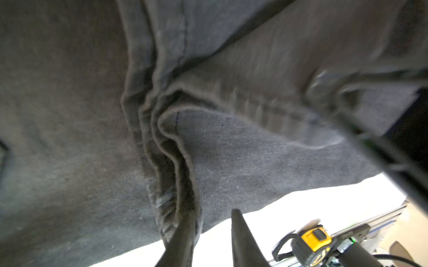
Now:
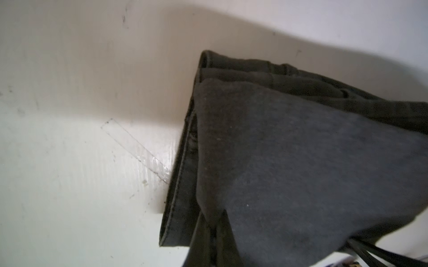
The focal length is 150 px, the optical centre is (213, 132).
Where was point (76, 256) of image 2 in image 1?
out of view
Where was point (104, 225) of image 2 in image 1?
out of view
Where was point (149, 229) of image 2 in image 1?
out of view
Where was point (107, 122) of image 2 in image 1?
out of view
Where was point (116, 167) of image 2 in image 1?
out of view
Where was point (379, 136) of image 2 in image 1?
out of view
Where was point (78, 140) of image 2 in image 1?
out of view
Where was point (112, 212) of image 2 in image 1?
out of view
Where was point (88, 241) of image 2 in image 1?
out of view
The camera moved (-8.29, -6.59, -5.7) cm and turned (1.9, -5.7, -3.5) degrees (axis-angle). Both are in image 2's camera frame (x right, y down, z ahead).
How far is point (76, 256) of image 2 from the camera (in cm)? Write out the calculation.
Match in image 1: out of view, so can't triangulate
Depth by eye ≈ 15.3 cm
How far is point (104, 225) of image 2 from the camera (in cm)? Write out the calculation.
Match in image 1: out of view, so can't triangulate
Depth by eye ≈ 14.7 cm
